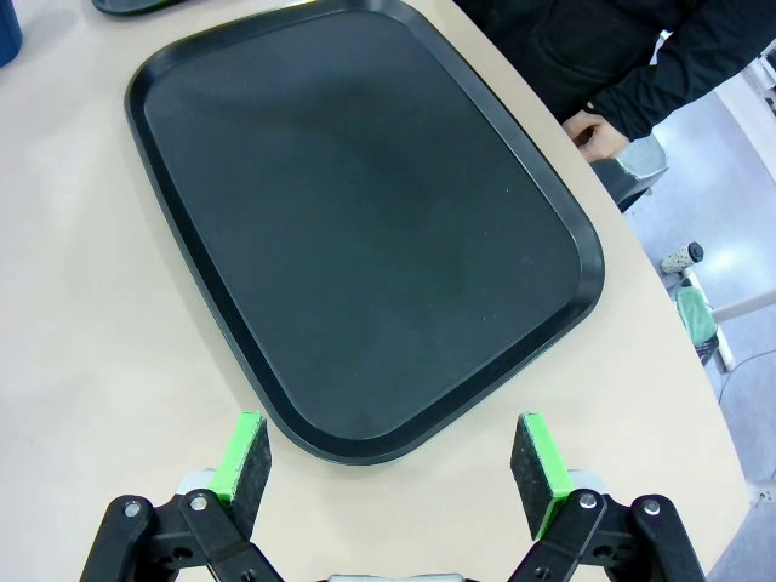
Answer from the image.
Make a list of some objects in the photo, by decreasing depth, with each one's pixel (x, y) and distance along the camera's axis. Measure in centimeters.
1. green cloth: [697, 319], 131.5 cm
2. black tray: [378, 245], 27.8 cm

